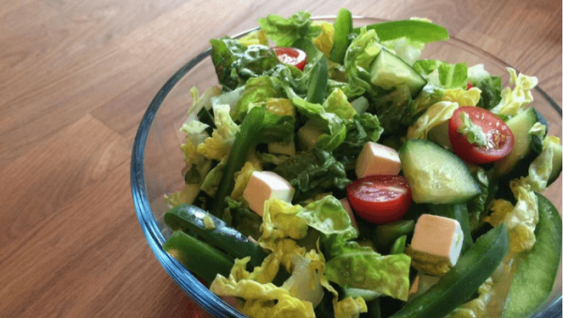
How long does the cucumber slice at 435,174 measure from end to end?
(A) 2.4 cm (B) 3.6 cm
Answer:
B
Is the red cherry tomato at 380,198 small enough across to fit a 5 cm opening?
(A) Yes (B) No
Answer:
A
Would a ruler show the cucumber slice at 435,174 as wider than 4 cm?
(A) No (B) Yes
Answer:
A
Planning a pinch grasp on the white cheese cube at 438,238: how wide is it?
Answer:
1.7 cm
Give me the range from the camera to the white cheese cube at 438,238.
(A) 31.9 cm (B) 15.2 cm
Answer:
A
